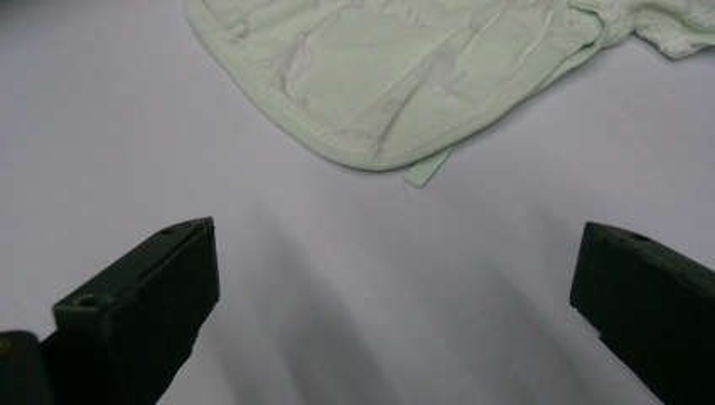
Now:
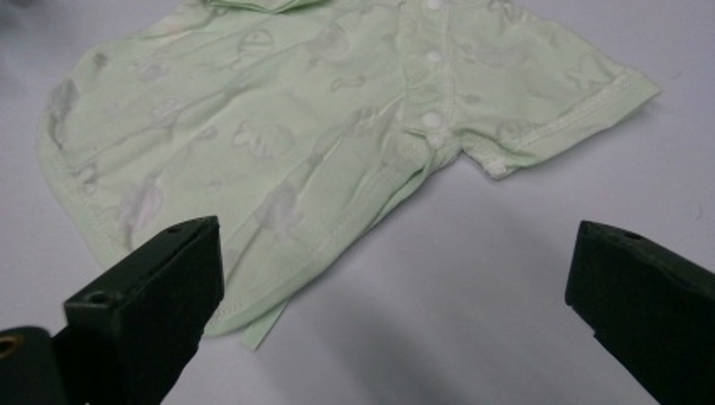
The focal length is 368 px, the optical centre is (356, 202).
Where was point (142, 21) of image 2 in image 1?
out of view
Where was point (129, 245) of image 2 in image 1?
[285, 90]
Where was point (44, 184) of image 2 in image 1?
[193, 39]
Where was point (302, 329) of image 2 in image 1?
[469, 174]
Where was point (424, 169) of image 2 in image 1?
[595, 42]
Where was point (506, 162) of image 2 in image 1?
[691, 40]
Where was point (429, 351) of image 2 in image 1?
[608, 203]
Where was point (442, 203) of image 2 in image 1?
[613, 77]
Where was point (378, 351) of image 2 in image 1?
[552, 198]
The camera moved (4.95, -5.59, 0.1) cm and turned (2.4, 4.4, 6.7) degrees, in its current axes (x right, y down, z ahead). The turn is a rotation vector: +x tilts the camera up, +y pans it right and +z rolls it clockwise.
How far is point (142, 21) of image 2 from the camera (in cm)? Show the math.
Match in image 1: out of view, so can't triangulate
Estimated depth ≈ 24.7 cm
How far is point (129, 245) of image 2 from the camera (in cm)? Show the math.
Match in image 1: (285, 90)
Lens distortion: small
Without the rotation = (285, 90) rotated by (-2.4, -4.4, -6.7) degrees = (244, 115)
Parallax in y = 115 - 245 = -130 px
Pixels from centre = 115 - 202 = -87 px
Depth = (focal length · move down - pixels from centre · move ahead) / parallax = (368 · (-5.59) - (-87) · 0.1) / (-130) = (-2057.12 - (-8.7)) / (-130) = -2048.42 / (-130) = 15.8 cm
